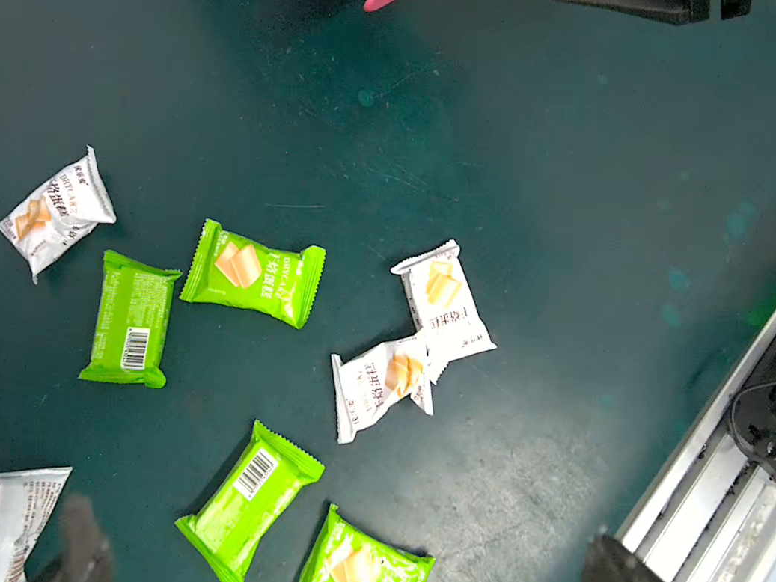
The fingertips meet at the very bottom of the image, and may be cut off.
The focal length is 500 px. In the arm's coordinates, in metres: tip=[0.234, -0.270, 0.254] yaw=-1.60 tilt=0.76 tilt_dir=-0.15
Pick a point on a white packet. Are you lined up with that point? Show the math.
White packet: at (16, 497)
Going straight down, the gripper lands at: (308, 474)
Error right in the image ≈ -0.165 m
Error up in the image ≈ -0.008 m
Image right, in the arm's axes = (cos(yaw), sin(yaw)) = (cos(-1.60), sin(-1.60)) = (-0.029, -1.000)
Image up, in the arm's axes = (-sin(yaw), cos(yaw)) = (1.000, -0.029)
Move = error right × image right + error up × image up = -0.165 × (-0.029, -1.000) + (-0.008) × (1.000, -0.029) = (-0.003, 0.165) m
Goal = tip + move = (0.234, -0.270) + (-0.003, 0.165) = (0.231, -0.105) m
Length of the move = √((-0.003)² + 0.165²) = 0.165 m
Lined up (within 0.02 m)? 0.165 ≥ 0.02, so no
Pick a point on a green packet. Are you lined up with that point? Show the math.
Green packet: at (245, 276)
Going straight down, the gripper lands at: (308, 474)
Error right in the image ≈ -0.044 m
Error up in the image ≈ 0.118 m
Image right, in the arm's axes = (cos(yaw), sin(yaw)) = (cos(-1.60), sin(-1.60)) = (-0.029, -1.000)
Image up, in the arm's axes = (-sin(yaw), cos(yaw)) = (1.000, -0.029)
Move = error right × image right + error up × image up = -0.044 × (-0.029, -1.000) + 0.118 × (1.000, -0.029) = (0.119, 0.041) m
Goal = tip + move = (0.234, -0.270) + (0.119, 0.041) = (0.353, -0.229) m
Length of the move = √(0.119² + 0.041²) = 0.126 m
Lined up (within 0.02 m)? 0.126 ≥ 0.02, so no
